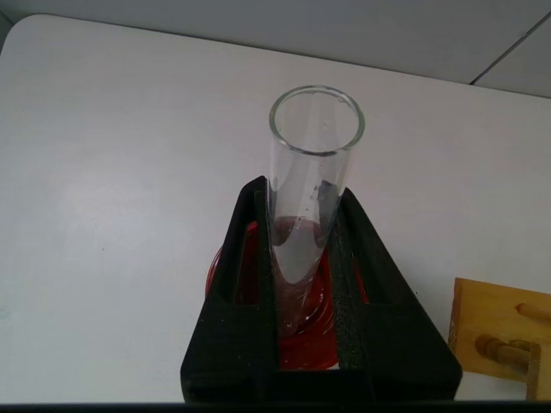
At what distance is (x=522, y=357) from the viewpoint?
9.61 inches

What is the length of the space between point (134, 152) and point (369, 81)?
0.203 meters

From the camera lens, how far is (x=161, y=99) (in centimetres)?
30.4

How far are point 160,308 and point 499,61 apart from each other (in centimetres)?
31.0

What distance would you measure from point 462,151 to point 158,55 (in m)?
0.265

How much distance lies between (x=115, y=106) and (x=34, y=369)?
0.686 ft

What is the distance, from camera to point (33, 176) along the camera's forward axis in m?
0.288

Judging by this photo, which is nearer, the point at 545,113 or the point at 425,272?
the point at 425,272

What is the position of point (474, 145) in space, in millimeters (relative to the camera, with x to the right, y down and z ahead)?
(161, -49, 302)

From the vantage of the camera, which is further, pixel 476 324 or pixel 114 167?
pixel 114 167

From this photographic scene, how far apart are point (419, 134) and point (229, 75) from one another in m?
0.164

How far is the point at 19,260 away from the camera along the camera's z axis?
10.89 inches

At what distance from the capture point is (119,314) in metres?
0.272

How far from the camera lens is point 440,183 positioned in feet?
0.973

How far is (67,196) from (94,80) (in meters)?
0.101

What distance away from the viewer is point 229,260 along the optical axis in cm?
9.5

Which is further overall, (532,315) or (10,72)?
(10,72)

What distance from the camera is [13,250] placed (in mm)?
278

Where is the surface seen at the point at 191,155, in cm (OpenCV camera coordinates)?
(-6.8, -4.1, 29.6)

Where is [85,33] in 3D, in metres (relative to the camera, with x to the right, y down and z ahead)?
(-0.164, -0.150, 0.312)

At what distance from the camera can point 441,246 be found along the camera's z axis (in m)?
0.288
